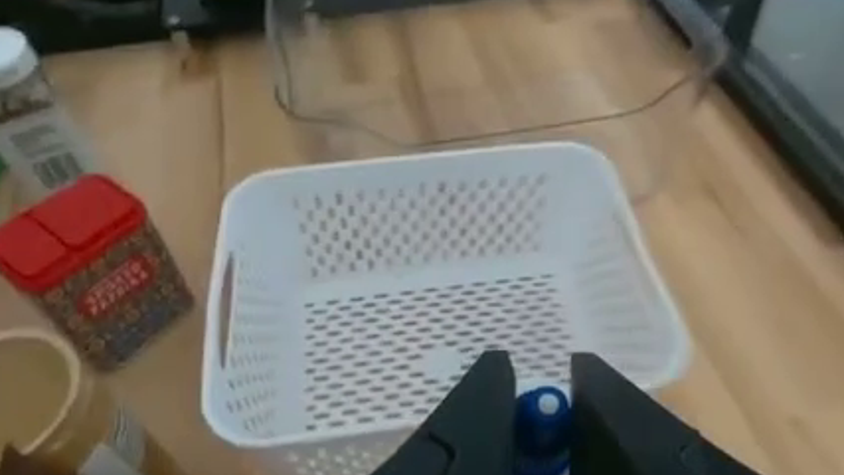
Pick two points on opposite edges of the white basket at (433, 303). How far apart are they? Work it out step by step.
Actual size ≈ 20.0 cm
Edges: (205, 362), (637, 223)
Size in pixels = √((637 − 205)² + (362 − 223)²) = 454 px
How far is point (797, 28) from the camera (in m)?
2.18
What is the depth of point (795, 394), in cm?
34.8
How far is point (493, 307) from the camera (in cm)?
37.5
